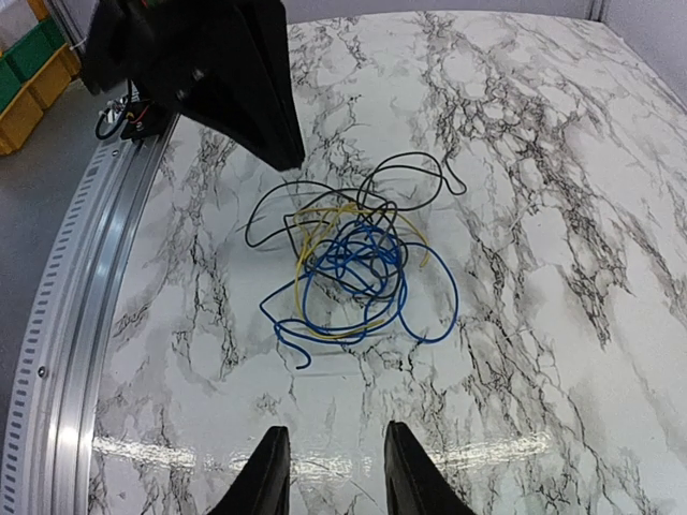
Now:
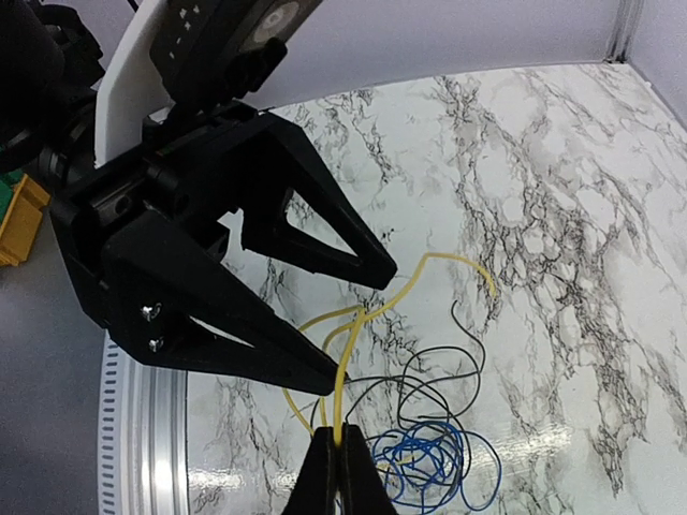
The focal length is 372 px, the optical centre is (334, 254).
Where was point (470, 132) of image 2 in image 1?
[442, 43]
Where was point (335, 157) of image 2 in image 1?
[318, 53]
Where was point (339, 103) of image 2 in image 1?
[329, 24]
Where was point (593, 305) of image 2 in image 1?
[554, 161]
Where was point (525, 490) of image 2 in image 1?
[491, 320]
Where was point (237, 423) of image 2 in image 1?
[181, 240]
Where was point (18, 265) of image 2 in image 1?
[11, 153]
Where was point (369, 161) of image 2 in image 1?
[347, 56]
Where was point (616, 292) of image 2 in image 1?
[579, 157]
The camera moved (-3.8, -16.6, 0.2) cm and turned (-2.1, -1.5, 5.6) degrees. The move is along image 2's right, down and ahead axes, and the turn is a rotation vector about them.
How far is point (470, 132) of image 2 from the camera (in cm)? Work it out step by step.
Match in image 1: (442, 43)
Lens distortion: too large to triangulate
Depth by eye ~ 41.7 cm
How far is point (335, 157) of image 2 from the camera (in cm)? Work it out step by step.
Match in image 1: (318, 53)
Lens distortion: too large to triangulate
Depth by eye ~ 44.0 cm
